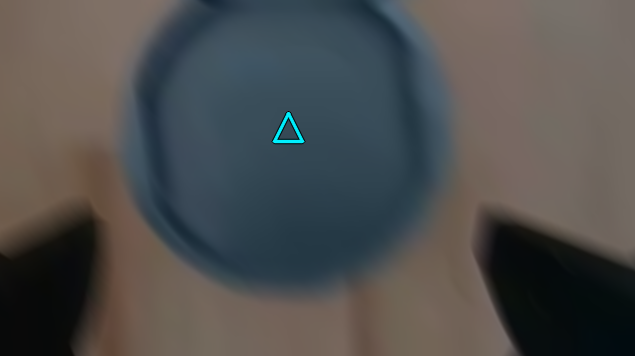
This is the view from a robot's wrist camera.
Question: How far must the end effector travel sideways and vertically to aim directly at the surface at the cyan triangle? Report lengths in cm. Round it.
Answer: 0 centimetres to the left and 2 centimetres up in the gripper's frame.

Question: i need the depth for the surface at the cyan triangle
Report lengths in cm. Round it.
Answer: Somewhere near 11 centimetres.

